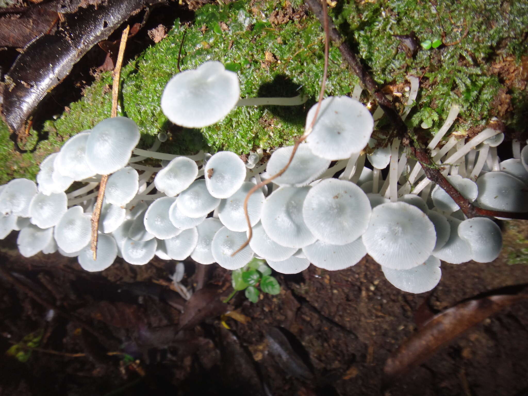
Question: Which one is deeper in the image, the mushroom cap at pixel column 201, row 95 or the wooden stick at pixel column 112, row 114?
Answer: The wooden stick sits farther back.

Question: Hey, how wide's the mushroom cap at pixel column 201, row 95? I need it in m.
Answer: I'd estimate 0.019 m.

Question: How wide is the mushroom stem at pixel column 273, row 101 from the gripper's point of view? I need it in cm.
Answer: Best guess: 0.2 cm.

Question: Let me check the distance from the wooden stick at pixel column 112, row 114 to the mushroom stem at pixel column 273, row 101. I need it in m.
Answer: Just about 0.053 m.

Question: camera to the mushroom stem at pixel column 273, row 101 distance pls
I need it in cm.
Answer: 10.1 cm.

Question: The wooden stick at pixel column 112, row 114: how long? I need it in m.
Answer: Approximately 0.075 m.

